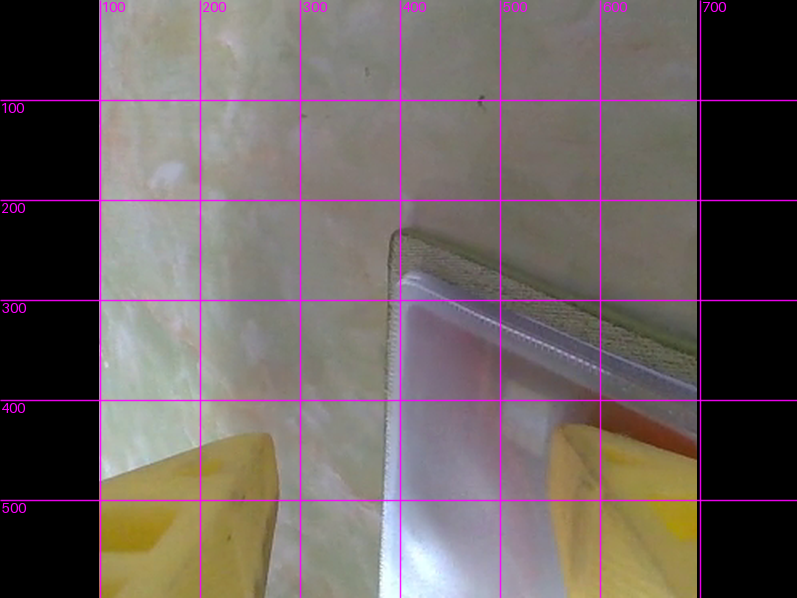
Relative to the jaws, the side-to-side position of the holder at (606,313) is 1 inch right.
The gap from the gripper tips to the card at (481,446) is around 1 inch.
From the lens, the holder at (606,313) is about 4 inches away.
